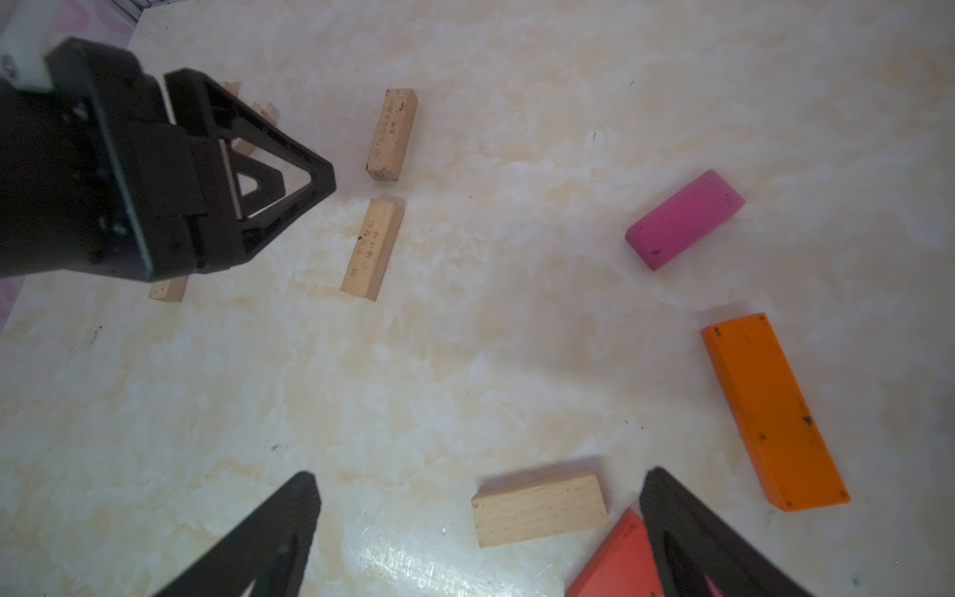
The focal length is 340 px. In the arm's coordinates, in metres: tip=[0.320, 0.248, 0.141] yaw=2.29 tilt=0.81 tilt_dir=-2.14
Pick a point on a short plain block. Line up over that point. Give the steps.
Short plain block: pixel (538, 508)
Where the gripper would land: (531, 449)
Error right in the image ~ 0.005 m
Error up in the image ~ -0.028 m
Image right, in the arm's axes = (cos(yaw), sin(yaw)) = (cos(2.29), sin(2.29)) = (-0.659, 0.752)
Image up, in the arm's axes = (-sin(yaw), cos(yaw)) = (-0.752, -0.659)
Move = error right * image right + error up * image up = 0.005 * (-0.659, 0.752) + (-0.028) * (-0.752, -0.659) = (0.018, 0.022) m
Target = tip + move = (0.320, 0.248) + (0.018, 0.022) = (0.338, 0.270) m
Distance to move = sqrt(0.018**2 + 0.022**2) = 0.028 m
Lined up before moving (within 0.02 m)? 0.028 >= 0.02, so no
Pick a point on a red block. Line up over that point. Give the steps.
Red block: pixel (616, 563)
Where the gripper would land: (531, 449)
Error right in the image ~ 0.044 m
Error up in the image ~ -0.050 m
Image right, in the arm's axes = (cos(yaw), sin(yaw)) = (cos(2.29), sin(2.29)) = (-0.659, 0.752)
Image up, in the arm's axes = (-sin(yaw), cos(yaw)) = (-0.752, -0.659)
Move = error right * image right + error up * image up = 0.044 * (-0.659, 0.752) + (-0.050) * (-0.752, -0.659) = (0.009, 0.066) m
Target = tip + move = (0.320, 0.248) + (0.009, 0.066) = (0.329, 0.314) m
Distance to move = sqrt(0.009**2 + 0.066**2) = 0.067 m
Lined up before moving (within 0.02 m)? 0.067 >= 0.02, so no
